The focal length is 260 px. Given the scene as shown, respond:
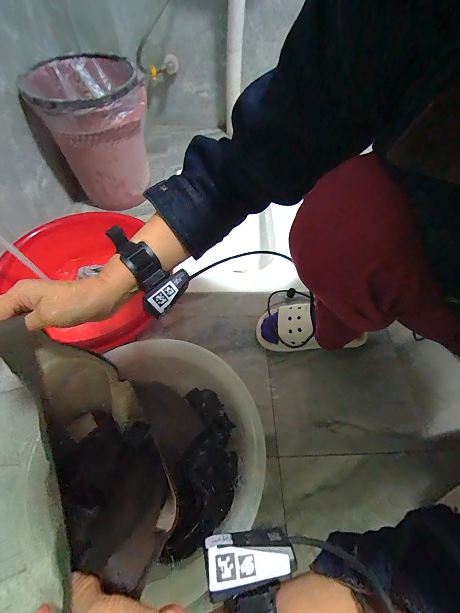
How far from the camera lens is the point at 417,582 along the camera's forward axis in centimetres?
18.3

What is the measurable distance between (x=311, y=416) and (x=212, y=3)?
123.3 centimetres

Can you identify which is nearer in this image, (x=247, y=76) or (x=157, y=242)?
(x=157, y=242)

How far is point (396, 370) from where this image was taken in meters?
0.586

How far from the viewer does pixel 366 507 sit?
44.5 centimetres

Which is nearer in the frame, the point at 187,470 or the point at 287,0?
the point at 187,470

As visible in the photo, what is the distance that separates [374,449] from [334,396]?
11.3 cm

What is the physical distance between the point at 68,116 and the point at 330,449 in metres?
0.870

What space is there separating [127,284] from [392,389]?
0.575m

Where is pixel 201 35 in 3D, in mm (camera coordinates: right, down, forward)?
(-93, -880, 844)

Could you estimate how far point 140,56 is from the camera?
31.49 inches

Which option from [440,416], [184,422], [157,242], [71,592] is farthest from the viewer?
[440,416]

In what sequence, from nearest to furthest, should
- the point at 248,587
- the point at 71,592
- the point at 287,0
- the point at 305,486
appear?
1. the point at 248,587
2. the point at 71,592
3. the point at 305,486
4. the point at 287,0

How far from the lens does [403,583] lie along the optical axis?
0.186m

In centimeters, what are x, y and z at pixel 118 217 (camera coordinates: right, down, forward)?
(-28.0, -22.2, 65.4)

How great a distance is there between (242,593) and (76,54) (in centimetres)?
102.6

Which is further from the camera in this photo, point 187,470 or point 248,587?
point 187,470

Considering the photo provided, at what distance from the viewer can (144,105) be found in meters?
0.649

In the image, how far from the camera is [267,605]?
191mm

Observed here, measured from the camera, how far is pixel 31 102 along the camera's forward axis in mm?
592

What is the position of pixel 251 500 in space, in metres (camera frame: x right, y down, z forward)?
(0.029, 0.263, 0.353)

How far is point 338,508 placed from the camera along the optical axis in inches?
17.40

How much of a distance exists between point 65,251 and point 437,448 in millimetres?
904
